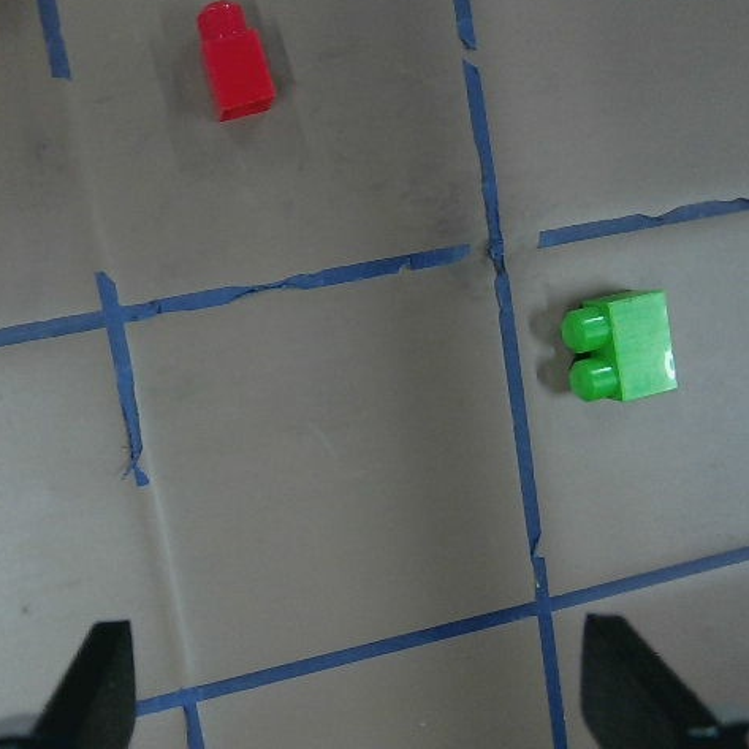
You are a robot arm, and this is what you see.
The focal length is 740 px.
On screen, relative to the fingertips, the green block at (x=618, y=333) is higher.
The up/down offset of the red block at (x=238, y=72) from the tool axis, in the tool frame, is 19 cm up.
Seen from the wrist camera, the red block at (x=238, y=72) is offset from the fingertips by 5 cm left.
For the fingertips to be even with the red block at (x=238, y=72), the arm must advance 26 cm.
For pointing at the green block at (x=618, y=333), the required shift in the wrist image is up.
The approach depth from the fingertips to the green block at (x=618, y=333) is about 29 cm.
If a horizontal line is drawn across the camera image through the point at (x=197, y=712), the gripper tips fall above it.
